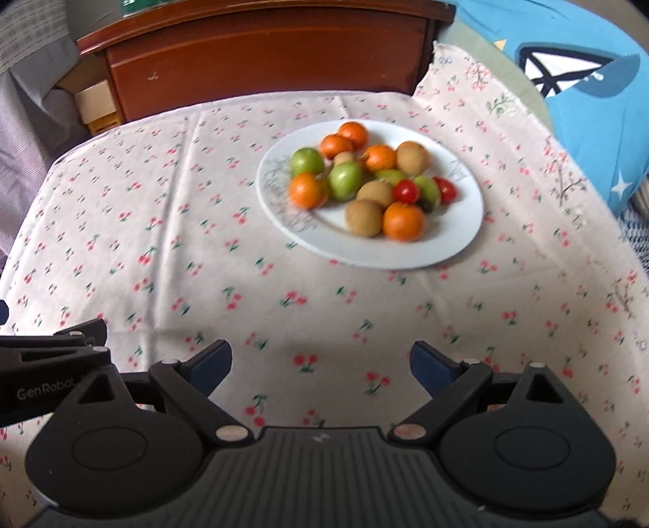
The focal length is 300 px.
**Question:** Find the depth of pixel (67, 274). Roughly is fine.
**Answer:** 205 millimetres

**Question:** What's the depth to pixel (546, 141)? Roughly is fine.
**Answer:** 196 millimetres

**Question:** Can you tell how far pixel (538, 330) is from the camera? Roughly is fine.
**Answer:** 185 millimetres

